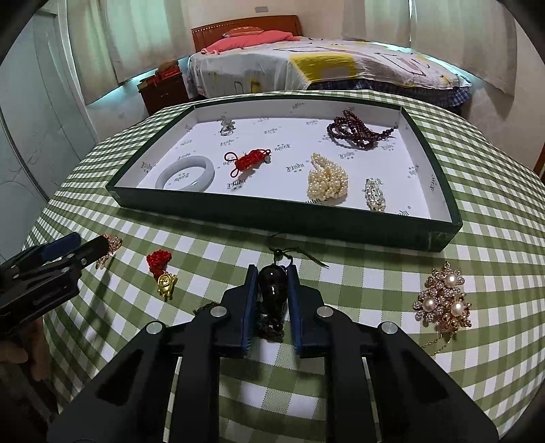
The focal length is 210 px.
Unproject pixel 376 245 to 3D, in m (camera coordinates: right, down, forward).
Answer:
(0.074, 0.018, 0.137)

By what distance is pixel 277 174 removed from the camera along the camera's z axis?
19.8 cm

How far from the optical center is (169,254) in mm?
152

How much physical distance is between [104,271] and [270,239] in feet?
0.543

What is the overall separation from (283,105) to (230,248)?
0.227 m

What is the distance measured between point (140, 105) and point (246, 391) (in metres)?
2.665

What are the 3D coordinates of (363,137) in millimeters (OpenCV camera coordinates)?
(104, -95, 213)

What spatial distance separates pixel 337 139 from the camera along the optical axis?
0.229 metres

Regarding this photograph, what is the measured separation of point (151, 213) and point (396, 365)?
22.5 centimetres

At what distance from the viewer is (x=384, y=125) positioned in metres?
0.245

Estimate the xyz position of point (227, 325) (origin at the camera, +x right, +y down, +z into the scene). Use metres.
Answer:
(-0.017, 0.040, 0.070)

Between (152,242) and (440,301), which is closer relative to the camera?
(440,301)

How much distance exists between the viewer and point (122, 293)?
13.4cm

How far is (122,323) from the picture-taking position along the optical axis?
11.7 cm

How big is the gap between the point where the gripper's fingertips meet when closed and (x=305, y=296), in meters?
0.045

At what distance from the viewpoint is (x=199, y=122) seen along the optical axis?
32.3 cm

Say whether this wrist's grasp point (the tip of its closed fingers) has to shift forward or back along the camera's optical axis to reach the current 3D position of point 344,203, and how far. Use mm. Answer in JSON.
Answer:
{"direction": "forward", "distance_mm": 35}

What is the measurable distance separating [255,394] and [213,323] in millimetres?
63

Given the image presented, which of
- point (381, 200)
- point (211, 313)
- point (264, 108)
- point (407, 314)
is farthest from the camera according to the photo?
point (264, 108)

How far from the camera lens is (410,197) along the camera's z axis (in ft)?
0.522

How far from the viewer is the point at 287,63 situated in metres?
0.425

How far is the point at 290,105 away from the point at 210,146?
0.418 ft

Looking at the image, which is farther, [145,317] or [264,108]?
[264,108]

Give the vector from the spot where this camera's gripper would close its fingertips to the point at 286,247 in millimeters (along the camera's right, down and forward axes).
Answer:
(8, -17, 18)

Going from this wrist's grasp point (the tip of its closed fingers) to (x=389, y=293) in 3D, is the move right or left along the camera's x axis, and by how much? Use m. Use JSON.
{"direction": "right", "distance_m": 0.074}

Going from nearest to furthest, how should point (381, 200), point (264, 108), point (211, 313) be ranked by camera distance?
point (211, 313)
point (381, 200)
point (264, 108)

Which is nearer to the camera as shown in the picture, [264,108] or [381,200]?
[381,200]
